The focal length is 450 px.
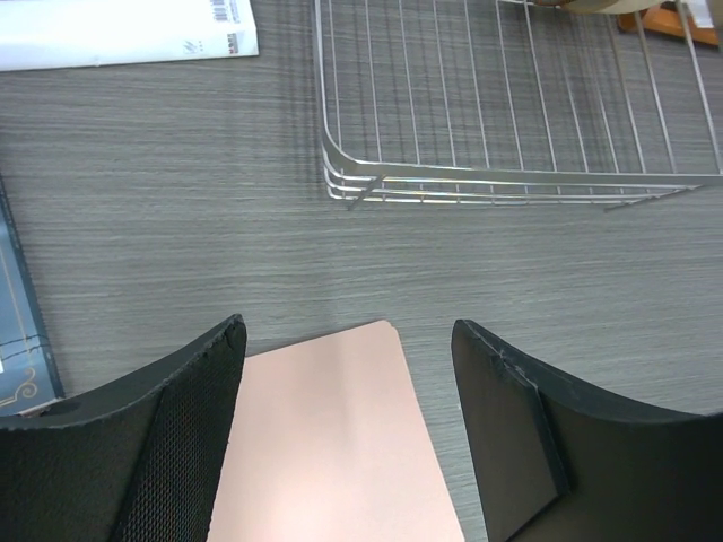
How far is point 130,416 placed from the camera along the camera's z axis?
0.07 meters

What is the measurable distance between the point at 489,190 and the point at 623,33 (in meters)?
0.25

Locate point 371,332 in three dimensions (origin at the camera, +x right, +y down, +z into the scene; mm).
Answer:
(6, 42, 319)

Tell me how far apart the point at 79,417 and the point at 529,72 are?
0.45 metres

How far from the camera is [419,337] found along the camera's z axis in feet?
1.08

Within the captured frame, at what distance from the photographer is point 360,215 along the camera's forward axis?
344 millimetres

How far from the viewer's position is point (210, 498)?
11.2 centimetres

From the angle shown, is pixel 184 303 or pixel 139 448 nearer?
pixel 139 448

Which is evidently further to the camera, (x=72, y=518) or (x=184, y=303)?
(x=184, y=303)

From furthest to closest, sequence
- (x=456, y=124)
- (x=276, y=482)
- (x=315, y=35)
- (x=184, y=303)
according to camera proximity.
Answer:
(x=456, y=124), (x=315, y=35), (x=184, y=303), (x=276, y=482)

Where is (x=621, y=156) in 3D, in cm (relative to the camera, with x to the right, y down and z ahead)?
(24.2, -10.9, 41.0)

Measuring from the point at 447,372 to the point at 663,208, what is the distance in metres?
0.27

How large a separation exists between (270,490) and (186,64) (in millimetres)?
317

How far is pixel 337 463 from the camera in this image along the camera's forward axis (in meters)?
0.29

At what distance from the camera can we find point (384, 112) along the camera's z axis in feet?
1.21

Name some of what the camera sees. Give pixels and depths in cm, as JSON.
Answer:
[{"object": "pink board", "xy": [339, 452], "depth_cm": 29.2}]

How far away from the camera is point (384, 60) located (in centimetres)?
38.1

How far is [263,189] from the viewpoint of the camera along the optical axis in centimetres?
33.2
